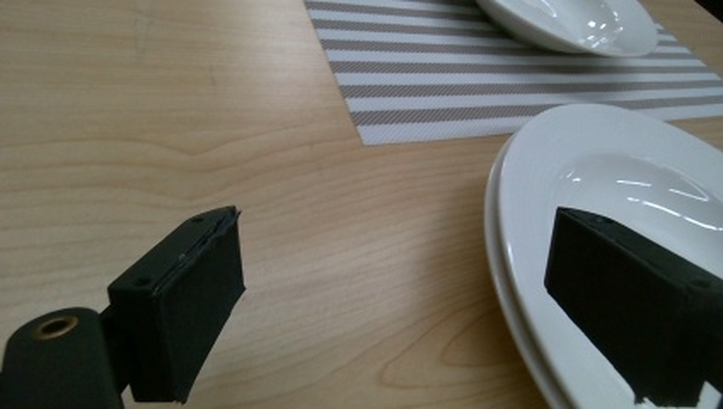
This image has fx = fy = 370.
(1) I want to know how far the spot at (x=442, y=247) is from the camera.
(a) 9.3 centimetres
(b) 18.3 centimetres
(c) 6.6 centimetres
(d) 13.0 centimetres
Solution: b
(2) I'd like the distance from the camera to the spot at (x=132, y=65).
(a) 38.0 centimetres
(b) 4.7 centimetres
(c) 9.5 centimetres
(d) 19.0 centimetres
Solution: d
(3) The spot at (x=347, y=193) is how far from the camera?
(a) 4.2 centimetres
(b) 8.8 centimetres
(c) 18.5 centimetres
Solution: c
